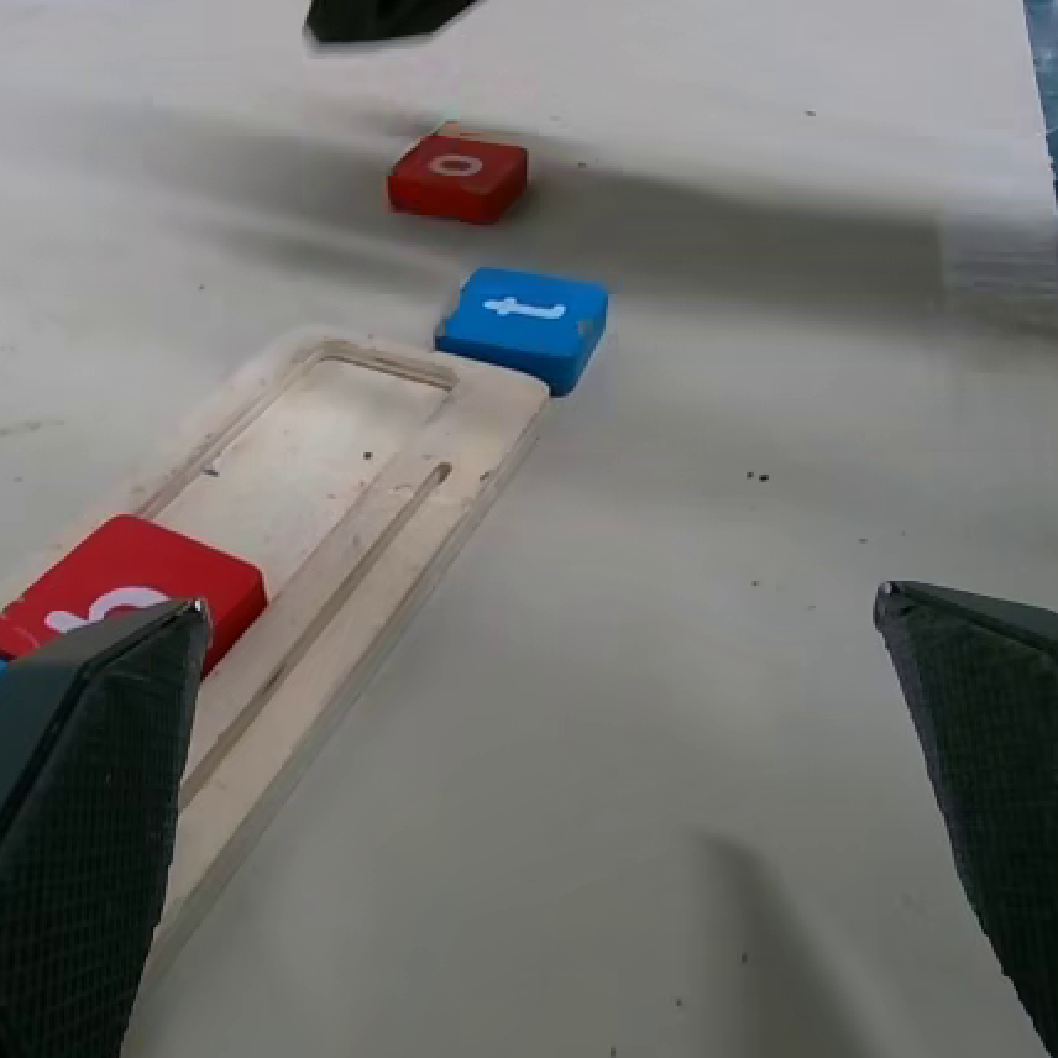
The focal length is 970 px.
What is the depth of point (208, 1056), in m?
0.11
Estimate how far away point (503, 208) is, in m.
0.26
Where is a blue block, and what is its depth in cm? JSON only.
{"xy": [522, 322], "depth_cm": 20.5}
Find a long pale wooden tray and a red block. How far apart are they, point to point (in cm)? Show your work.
Long pale wooden tray: pixel (347, 461), depth ≈ 18.7 cm
Red block: pixel (132, 564), depth ≈ 15.2 cm
Gap in the image plane ≈ 3.6 cm
Depth gap = 18.7 - 15.2 = 3.5 cm
Total distance = √(gap in the image plane² + depth gap²) = √(3.6² + 3.5²) = 5.0 cm
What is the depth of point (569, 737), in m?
0.14
